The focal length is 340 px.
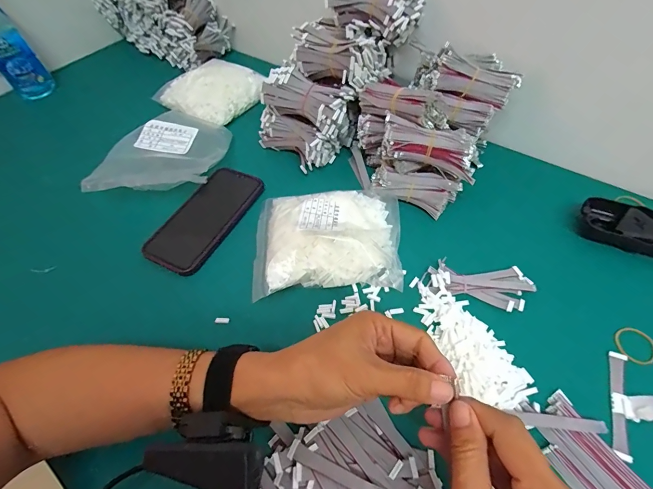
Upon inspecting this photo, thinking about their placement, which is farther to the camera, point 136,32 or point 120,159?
point 136,32

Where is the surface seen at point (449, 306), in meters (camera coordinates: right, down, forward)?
(0.123, 0.062, 0.342)

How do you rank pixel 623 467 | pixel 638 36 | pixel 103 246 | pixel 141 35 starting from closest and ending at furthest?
pixel 623 467 → pixel 638 36 → pixel 141 35 → pixel 103 246

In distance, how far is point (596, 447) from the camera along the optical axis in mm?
267

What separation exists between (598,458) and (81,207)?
98.9 centimetres

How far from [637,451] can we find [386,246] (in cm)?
41.4

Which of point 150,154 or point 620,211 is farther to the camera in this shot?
point 150,154

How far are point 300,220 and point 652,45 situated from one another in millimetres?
424

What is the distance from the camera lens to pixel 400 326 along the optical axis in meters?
0.250

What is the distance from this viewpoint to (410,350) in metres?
0.247

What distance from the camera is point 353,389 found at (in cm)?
21.5

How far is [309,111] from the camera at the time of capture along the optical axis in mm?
443

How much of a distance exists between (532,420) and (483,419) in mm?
118

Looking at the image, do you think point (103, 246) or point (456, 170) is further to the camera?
point (103, 246)

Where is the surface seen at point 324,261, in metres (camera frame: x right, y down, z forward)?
(-0.002, 0.018, 0.363)

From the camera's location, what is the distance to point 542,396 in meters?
0.296

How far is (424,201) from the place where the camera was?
413 millimetres

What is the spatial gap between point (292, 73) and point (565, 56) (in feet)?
1.054

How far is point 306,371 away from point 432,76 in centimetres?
35.5

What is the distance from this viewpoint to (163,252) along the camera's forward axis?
15.71 inches

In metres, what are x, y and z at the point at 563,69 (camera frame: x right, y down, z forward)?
(0.279, -0.207, 0.404)

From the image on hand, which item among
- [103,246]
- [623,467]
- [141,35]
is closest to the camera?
[623,467]

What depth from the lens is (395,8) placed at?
410 mm
